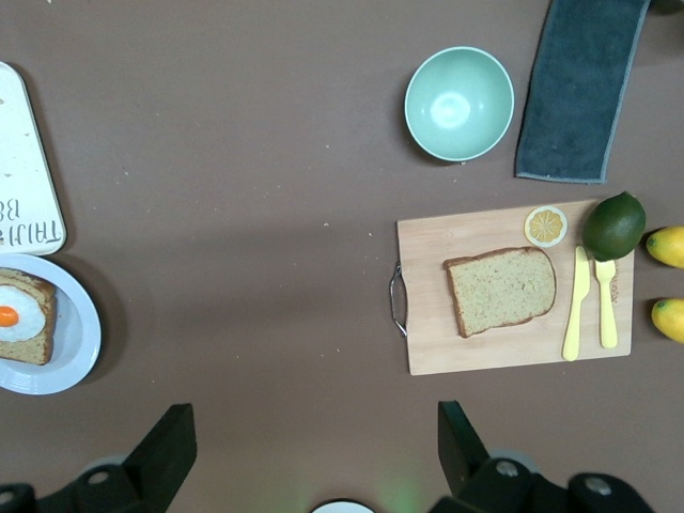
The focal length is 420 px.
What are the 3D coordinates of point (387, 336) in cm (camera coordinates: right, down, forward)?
(6.5, 11.8, 62.8)

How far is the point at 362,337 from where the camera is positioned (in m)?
0.629

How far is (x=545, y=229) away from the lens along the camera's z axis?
57.5 centimetres

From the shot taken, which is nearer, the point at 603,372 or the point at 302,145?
the point at 302,145

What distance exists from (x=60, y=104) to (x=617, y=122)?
764mm

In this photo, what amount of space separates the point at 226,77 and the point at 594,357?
66.7 cm

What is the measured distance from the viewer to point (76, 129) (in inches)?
22.53

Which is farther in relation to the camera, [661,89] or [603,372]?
[603,372]

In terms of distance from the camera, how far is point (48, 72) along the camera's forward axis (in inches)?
21.92

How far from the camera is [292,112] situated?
22.06 inches

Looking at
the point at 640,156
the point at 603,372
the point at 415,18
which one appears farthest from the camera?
the point at 603,372

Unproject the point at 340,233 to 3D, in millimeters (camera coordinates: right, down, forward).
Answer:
(-6, -35, 596)

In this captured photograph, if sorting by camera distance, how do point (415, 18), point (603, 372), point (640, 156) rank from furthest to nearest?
point (603, 372) → point (640, 156) → point (415, 18)

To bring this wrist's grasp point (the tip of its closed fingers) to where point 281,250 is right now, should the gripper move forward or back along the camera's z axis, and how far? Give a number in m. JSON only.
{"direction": "forward", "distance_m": 0.439}

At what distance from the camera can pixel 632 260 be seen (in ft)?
1.922

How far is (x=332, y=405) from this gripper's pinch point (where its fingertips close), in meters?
0.521

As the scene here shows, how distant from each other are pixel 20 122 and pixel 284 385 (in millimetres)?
531

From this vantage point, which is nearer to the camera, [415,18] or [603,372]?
[415,18]

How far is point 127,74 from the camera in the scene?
554 mm

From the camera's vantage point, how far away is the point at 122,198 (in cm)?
59.2

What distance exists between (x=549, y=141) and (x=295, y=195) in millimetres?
357

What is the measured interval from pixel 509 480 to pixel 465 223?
0.509 metres

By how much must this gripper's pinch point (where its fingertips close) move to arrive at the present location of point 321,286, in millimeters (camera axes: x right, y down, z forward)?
(-23, -17, 450)

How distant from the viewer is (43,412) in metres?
0.672

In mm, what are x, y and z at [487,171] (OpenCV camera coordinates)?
(200, -121, 576)

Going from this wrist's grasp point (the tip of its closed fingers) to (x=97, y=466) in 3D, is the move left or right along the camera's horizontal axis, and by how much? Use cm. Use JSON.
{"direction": "left", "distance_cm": 5.4}

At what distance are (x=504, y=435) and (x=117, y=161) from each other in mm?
718
